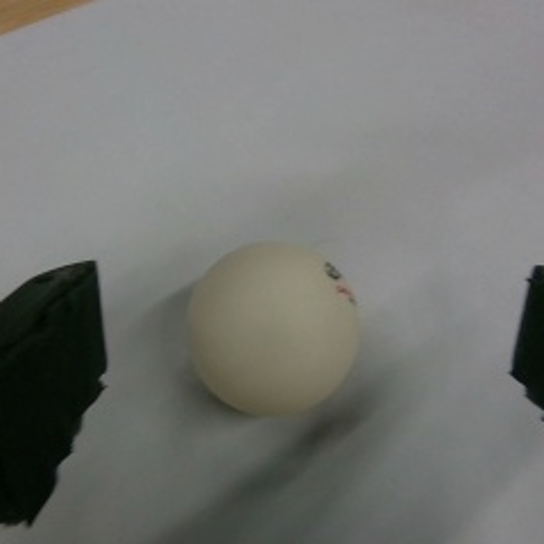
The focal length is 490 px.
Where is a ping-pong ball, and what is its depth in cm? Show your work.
Pixel: (273, 327)
Edge pixels: (274, 241), (274, 415)
Size in pixels = 415 − 241 = 174 px
Actual size ≈ 3.7 cm
Distance = focal length × actual size / size in pixels = 490 × 3.7 / 174 = 10.4 cm
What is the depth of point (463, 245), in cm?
15.1
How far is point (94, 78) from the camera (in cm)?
17.5
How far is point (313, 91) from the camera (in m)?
0.179
